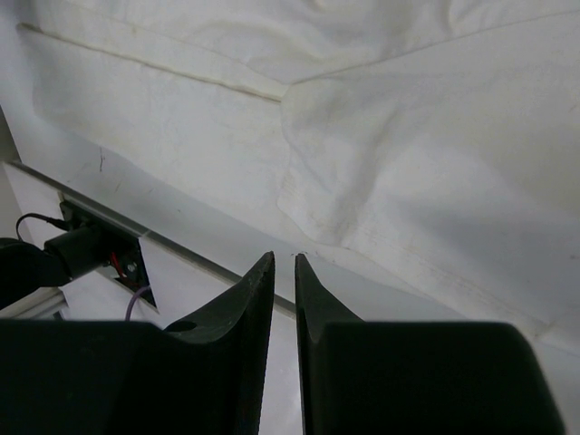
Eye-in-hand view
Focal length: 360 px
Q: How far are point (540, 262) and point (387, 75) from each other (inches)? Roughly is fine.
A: approximately 5 in
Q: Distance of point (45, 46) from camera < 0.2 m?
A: no
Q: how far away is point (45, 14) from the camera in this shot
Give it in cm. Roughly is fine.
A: approximately 37 cm
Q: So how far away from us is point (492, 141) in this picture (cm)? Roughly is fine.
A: approximately 18 cm
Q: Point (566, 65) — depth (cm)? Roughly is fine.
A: approximately 15 cm
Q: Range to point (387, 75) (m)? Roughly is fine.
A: approximately 0.20 m
